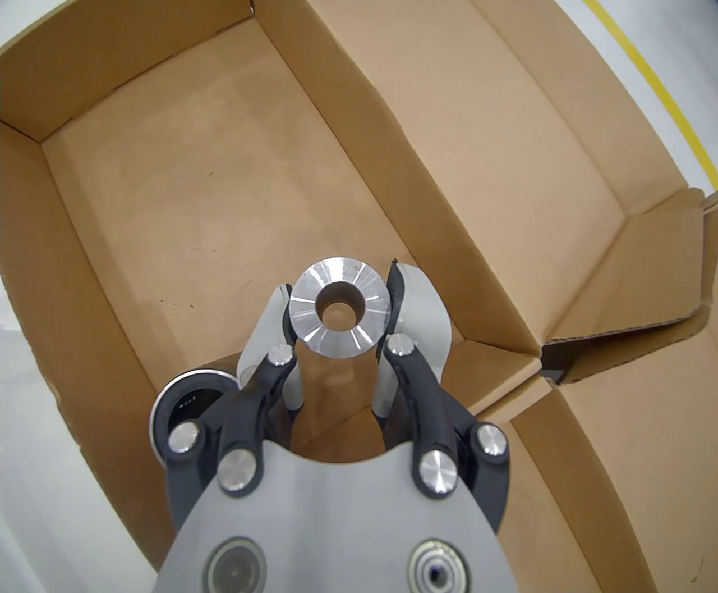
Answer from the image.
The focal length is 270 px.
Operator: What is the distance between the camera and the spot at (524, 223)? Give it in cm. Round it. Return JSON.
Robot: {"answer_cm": 14}
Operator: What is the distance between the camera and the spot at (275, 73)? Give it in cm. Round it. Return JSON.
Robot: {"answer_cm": 20}
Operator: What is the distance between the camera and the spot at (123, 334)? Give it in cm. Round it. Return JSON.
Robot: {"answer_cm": 18}
